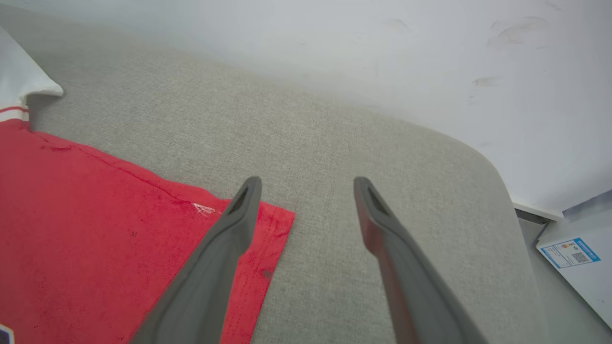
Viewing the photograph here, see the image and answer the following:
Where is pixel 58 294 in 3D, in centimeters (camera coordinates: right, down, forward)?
(-17.3, 8.8, 15.4)

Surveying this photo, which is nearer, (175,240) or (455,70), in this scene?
(175,240)

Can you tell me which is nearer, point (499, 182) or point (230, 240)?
point (230, 240)

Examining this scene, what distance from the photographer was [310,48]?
466 mm

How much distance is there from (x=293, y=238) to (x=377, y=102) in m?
0.417

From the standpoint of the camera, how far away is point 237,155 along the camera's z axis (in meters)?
0.247

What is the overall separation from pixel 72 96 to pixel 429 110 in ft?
1.964

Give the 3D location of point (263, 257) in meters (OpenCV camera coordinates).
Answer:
(-0.032, 0.070, 0.187)

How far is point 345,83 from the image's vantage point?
1.660ft

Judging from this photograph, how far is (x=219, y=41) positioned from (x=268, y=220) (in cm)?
46.4

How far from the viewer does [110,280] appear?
164 millimetres

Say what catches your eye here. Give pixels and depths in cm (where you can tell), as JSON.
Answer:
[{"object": "pale wall", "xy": [382, 48], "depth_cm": 43.4}, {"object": "label", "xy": [573, 253]}]

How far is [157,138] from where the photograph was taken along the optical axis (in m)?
0.241

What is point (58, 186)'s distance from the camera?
192mm

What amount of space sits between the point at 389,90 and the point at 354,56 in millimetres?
106

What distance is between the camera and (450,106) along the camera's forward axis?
491mm

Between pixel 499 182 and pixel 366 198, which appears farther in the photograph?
pixel 499 182

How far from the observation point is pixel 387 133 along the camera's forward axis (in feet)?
1.075
